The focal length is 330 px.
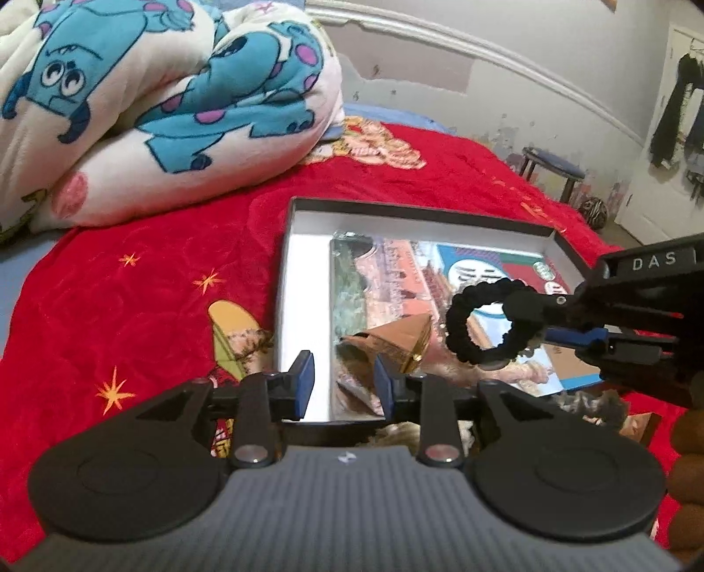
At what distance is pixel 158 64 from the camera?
0.256m

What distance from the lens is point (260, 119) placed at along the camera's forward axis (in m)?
0.331

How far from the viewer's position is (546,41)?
1.058 meters

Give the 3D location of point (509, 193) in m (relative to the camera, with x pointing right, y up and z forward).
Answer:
(0.271, 0.146, 0.491)

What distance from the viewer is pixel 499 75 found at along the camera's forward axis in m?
1.150

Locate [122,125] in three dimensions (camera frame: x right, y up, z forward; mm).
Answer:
(-272, 186, 293)

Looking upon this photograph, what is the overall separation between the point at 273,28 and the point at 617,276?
17.55 inches

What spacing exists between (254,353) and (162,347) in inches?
2.58

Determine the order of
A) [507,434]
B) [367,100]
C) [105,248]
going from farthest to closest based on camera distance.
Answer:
[367,100] > [105,248] > [507,434]

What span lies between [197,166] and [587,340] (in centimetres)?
37.4

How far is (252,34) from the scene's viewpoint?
0.314 m

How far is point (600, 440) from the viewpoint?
5.1cm

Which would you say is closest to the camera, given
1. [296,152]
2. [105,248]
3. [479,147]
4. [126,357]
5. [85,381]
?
[85,381]

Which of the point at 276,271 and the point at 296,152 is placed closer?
the point at 276,271

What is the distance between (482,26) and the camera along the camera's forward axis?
0.981 metres

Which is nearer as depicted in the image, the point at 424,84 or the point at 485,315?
the point at 485,315

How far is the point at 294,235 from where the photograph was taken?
1.025 ft

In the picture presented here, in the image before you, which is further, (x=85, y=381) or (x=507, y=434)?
(x=85, y=381)

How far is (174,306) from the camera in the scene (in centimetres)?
22.5

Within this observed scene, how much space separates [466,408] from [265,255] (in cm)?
23.9

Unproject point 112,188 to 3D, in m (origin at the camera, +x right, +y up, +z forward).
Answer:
(-0.247, 0.096, 0.270)

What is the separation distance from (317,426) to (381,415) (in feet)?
0.179

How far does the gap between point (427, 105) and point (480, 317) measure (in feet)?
3.913
